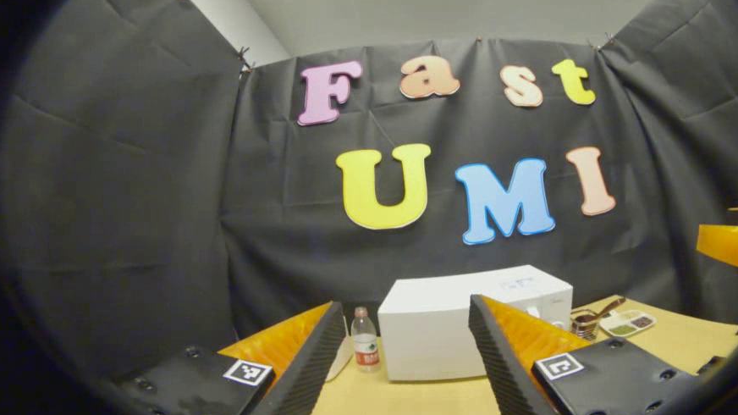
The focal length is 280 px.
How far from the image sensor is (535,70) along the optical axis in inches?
39.19

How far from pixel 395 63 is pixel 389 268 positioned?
3.457 ft

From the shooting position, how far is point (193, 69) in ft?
2.806

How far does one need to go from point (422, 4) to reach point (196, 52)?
7.070ft

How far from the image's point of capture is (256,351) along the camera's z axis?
0.296 feet

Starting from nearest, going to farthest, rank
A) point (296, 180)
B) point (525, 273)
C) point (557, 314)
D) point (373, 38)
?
point (557, 314)
point (525, 273)
point (296, 180)
point (373, 38)

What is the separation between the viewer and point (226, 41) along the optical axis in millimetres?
1052

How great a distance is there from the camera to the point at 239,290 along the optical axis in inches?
39.13

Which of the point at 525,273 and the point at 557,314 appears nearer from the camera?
the point at 557,314

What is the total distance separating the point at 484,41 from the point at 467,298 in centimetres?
139.5

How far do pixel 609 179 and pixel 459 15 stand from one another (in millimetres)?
2256

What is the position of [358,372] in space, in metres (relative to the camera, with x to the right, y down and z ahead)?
(-0.049, 0.554, 0.663)

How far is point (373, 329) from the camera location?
690 mm

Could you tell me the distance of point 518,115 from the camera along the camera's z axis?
0.961 m

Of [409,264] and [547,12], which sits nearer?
[409,264]

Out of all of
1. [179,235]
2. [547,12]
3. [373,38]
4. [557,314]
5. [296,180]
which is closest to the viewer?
[557,314]

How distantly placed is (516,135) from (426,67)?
56.2 centimetres

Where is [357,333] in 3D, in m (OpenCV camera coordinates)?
(-0.041, 0.391, 0.670)

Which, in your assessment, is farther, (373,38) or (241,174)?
(373,38)

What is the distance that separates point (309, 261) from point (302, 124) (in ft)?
2.163

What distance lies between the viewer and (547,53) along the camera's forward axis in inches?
39.48

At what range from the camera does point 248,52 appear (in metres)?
1.367

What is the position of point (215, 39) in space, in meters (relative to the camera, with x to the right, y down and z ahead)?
(-0.835, -0.923, 0.962)
